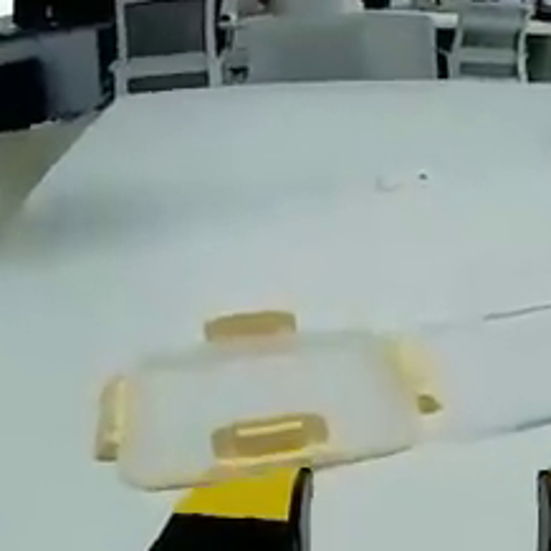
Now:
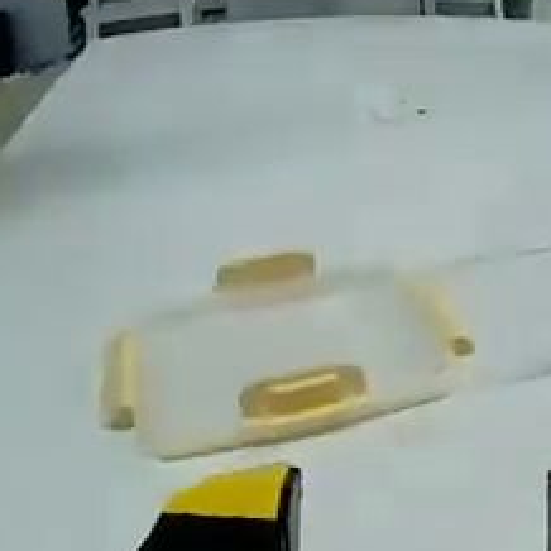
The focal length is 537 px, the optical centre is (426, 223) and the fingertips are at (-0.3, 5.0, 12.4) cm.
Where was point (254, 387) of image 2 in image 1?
[226, 430]
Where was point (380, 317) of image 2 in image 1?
[348, 373]
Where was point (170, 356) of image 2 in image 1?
[158, 398]
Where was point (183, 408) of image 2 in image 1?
[165, 445]
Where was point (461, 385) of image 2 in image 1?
[426, 438]
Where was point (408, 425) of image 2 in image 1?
[370, 474]
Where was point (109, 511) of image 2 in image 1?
[91, 530]
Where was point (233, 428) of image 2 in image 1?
[207, 466]
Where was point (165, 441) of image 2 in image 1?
[147, 473]
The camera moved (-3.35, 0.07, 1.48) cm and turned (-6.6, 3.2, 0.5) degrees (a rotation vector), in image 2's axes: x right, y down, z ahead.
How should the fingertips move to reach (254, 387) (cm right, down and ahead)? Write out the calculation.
In image 1: (226, 430)
Lens distortion: too large to triangulate
Depth ≈ 22.5 cm
Right of the camera ≈ -7.8 cm
Down from the camera ≈ 7.4 cm
Offset = (right, down, depth) − fingertips = (-7.8, 7.4, 22.5) − (-0.3, 5.0, 12.4) = (-7.5, 2.4, 10.1) cm
Would the fingertips close on that exact spot? no
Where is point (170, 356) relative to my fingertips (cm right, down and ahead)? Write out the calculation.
In image 1: (158, 398)
Lens distortion: too large to triangulate
Depth ≈ 27.2 cm
Right of the camera ≈ -14.4 cm
Down from the camera ≈ 7.5 cm
Offset = (right, down, depth) − fingertips = (-14.4, 7.5, 27.2) − (-0.3, 5.0, 12.4) = (-14.1, 2.5, 14.8) cm
Would the fingertips close on that exact spot? no
